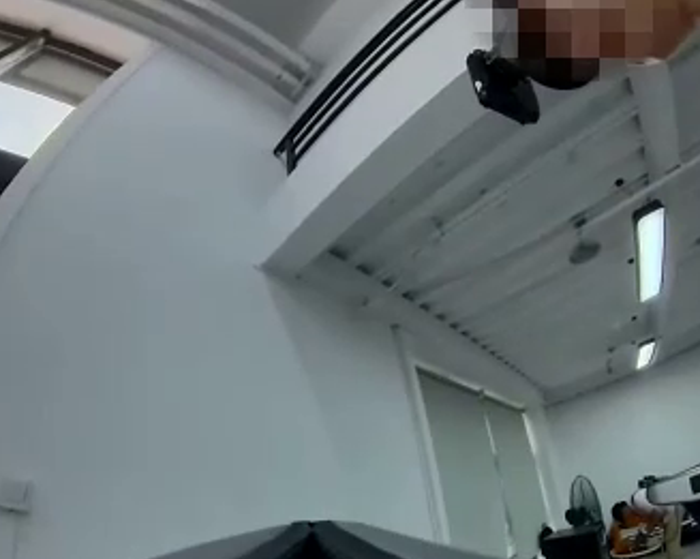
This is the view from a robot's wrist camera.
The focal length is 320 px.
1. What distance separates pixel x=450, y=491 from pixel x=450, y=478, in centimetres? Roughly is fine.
11
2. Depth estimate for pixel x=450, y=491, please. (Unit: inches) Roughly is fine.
86
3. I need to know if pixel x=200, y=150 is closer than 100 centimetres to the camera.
No
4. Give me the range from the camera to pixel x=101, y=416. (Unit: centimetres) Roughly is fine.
74
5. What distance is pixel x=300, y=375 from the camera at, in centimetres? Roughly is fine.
146
